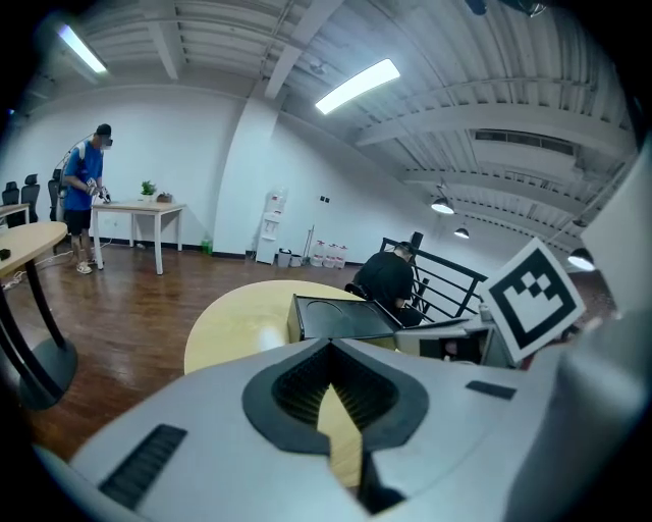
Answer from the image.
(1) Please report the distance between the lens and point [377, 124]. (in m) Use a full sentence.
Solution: The range from the camera to point [377, 124] is 2.083 metres.
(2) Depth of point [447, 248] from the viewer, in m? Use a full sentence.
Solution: From the viewpoint of this photo, point [447, 248] is 4.579 metres away.
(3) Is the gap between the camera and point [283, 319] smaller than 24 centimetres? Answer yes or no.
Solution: no
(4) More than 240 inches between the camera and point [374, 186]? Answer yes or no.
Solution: no
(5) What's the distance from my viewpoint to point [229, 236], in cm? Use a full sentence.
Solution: Point [229, 236] appears at a camera distance of 211.9 centimetres.
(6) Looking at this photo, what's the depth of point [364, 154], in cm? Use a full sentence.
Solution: The range from the camera to point [364, 154] is 278.9 centimetres.
